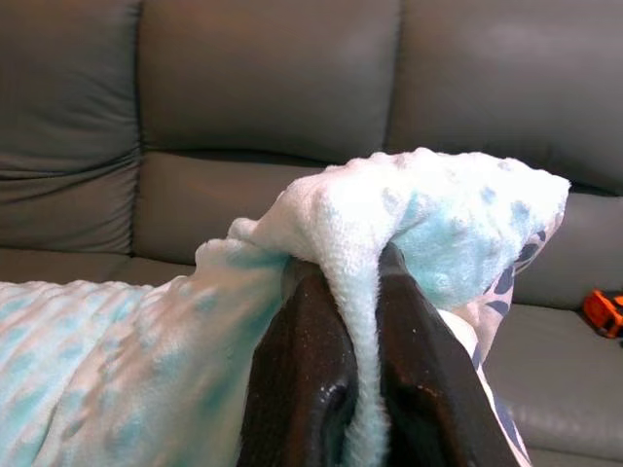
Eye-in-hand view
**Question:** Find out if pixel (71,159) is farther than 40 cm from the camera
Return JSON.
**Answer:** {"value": true}

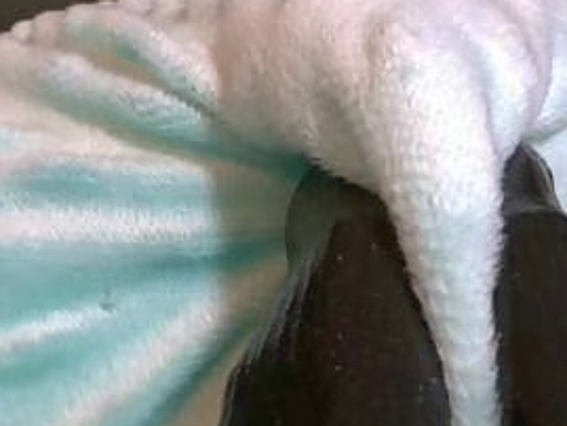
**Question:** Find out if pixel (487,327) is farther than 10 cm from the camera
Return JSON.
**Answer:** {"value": false}

